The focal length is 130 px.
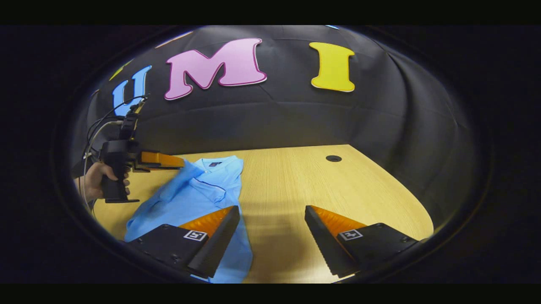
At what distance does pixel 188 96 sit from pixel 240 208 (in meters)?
0.489

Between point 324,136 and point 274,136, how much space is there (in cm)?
22.3

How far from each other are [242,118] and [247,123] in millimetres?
31

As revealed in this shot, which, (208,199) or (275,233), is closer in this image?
(275,233)

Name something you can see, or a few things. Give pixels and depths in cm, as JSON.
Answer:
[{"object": "wooden table", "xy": [295, 185], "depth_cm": 31.3}, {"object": "light blue polo shirt", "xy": [199, 191], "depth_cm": 30.0}]

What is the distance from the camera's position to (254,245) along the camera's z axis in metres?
0.165

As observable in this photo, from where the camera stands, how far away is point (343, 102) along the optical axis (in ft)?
1.288

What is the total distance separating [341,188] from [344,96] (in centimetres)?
39.8

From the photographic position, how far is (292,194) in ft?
0.922

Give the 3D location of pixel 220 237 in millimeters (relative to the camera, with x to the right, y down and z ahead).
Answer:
(-41, 70, 79)

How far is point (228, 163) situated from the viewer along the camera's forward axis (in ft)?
1.438

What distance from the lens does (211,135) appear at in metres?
0.502

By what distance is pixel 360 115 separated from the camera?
0.420 meters

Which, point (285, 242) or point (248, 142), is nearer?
point (285, 242)

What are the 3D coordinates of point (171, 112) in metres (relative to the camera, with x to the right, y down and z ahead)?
(-0.446, -0.253, 0.382)

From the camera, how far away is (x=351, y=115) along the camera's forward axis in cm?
43.3

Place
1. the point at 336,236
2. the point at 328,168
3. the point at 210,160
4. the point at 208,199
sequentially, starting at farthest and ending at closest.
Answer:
the point at 210,160 > the point at 328,168 > the point at 208,199 > the point at 336,236

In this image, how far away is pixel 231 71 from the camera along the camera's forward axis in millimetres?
304
